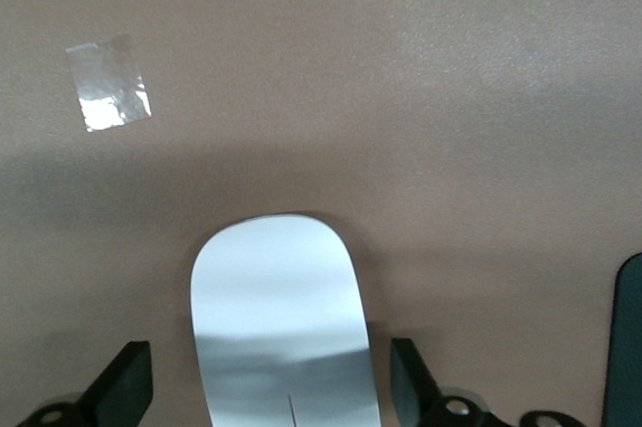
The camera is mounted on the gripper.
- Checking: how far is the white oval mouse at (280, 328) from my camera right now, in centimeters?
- The white oval mouse at (280, 328) is at a depth of 14.8 cm.
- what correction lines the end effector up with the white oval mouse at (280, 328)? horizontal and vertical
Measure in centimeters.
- The end effector points straight at the white oval mouse at (280, 328) after shifting 0.4 cm right and 1.5 cm up.
